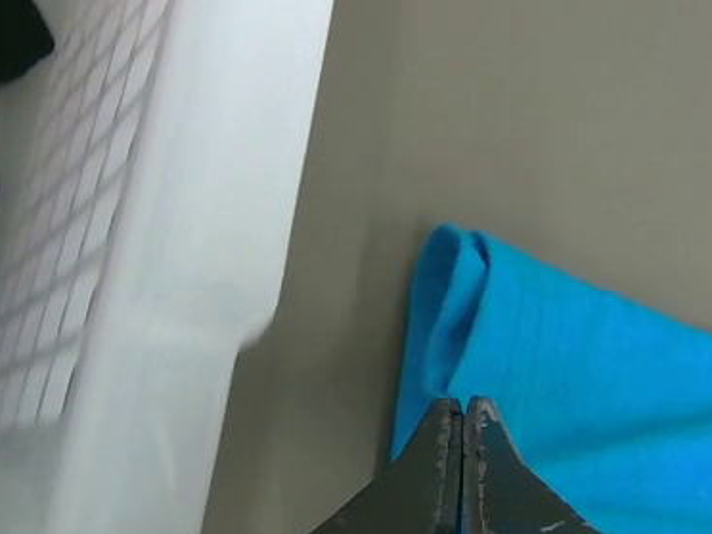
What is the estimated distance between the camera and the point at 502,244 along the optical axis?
8.03 inches

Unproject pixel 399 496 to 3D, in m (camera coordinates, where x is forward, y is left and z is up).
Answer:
(0.093, -0.005, -0.029)

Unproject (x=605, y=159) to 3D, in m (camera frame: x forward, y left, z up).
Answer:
(0.246, -0.084, 0.036)

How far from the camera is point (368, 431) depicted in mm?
196

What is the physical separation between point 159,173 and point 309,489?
0.12 m

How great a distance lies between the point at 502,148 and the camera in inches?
9.18

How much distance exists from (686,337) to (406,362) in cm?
9.2

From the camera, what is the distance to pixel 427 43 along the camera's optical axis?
0.23 metres

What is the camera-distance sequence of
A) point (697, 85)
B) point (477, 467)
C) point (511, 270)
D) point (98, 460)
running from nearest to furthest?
point (98, 460) → point (477, 467) → point (511, 270) → point (697, 85)

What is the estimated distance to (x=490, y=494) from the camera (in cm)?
9.2

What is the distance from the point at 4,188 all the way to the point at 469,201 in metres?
0.12

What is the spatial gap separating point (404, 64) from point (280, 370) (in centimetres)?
10.0

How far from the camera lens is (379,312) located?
0.21 meters

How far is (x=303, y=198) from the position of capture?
20.7cm

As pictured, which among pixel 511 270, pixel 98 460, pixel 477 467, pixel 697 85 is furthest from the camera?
pixel 697 85

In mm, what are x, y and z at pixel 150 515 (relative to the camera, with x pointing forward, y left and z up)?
(76, 20, -25)

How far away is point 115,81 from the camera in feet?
0.40

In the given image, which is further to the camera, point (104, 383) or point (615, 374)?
point (615, 374)

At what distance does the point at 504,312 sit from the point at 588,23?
0.400ft

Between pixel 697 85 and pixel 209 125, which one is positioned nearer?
pixel 209 125

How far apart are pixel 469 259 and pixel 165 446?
0.13 m

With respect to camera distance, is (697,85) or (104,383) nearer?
(104,383)

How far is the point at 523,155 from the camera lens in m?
0.23
